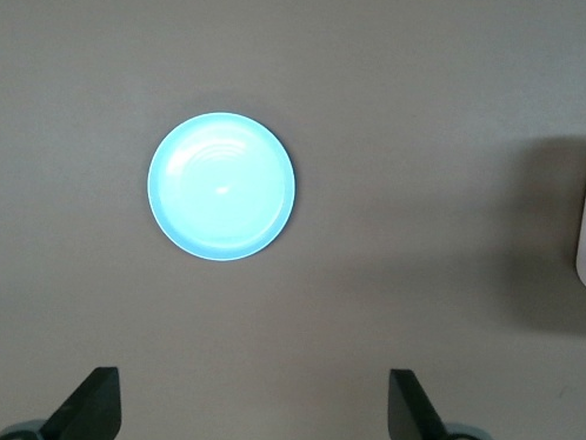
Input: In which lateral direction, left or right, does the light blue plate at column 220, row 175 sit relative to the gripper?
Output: Left, I think.
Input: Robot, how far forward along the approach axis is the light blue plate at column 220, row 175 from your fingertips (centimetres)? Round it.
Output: 43 cm or so.
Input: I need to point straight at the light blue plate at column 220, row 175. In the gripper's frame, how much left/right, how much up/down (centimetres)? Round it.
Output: The gripper should go 7 cm left and 8 cm up.
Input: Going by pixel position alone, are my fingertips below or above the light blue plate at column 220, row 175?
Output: In the image, the fingertips are below the light blue plate at column 220, row 175.
